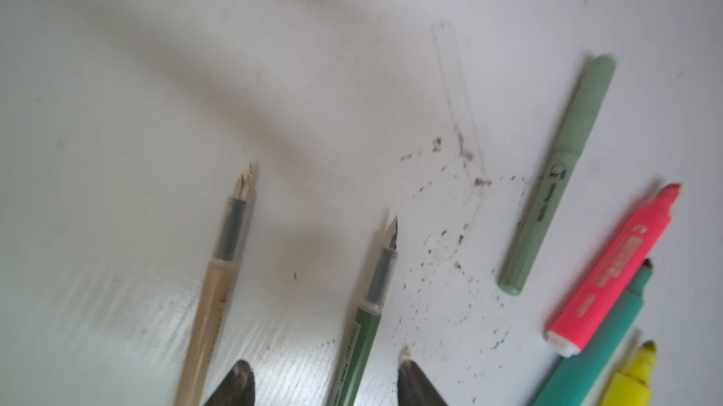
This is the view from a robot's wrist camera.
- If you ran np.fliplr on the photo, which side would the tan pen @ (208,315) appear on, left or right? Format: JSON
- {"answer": "right"}
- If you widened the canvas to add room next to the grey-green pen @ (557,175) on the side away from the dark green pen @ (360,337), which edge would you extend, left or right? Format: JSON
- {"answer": "right"}
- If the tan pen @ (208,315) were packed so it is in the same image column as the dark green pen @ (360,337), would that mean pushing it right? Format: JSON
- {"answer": "yes"}
